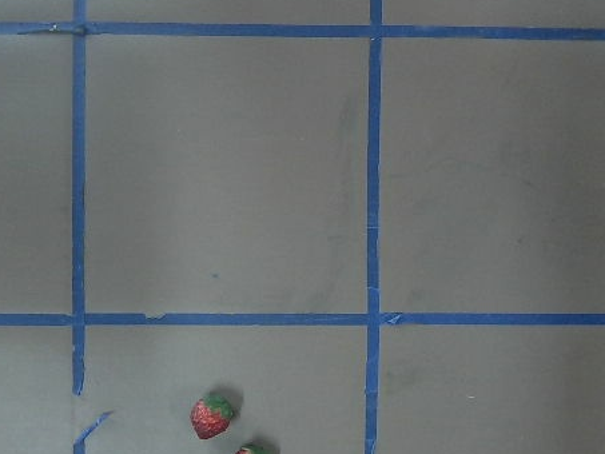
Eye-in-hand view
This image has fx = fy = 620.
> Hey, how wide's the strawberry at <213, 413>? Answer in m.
Approximately 0.033m.
